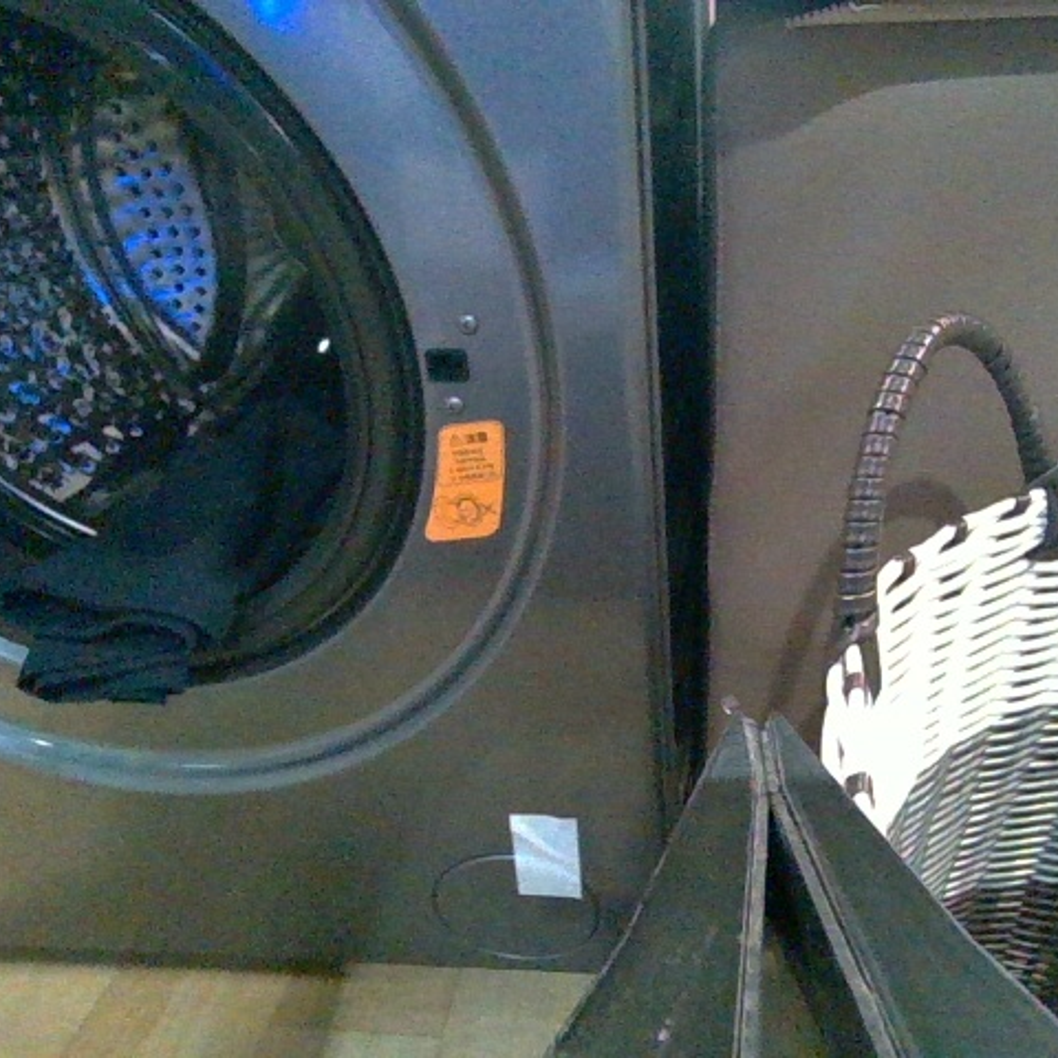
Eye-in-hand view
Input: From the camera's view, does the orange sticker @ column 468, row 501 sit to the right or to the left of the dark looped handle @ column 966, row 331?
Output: left
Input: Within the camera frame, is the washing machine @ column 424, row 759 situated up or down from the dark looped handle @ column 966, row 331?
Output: down
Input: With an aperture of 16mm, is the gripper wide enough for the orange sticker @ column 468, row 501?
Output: no
